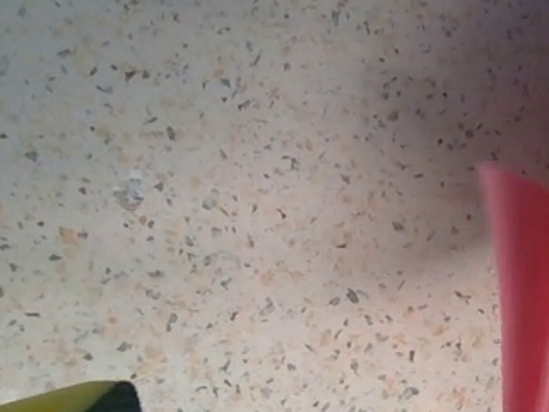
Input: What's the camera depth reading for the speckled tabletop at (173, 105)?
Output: Roughly 189mm.
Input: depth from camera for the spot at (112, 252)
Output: Close to 186mm.
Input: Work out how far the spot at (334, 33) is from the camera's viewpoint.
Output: Its depth is about 202mm.
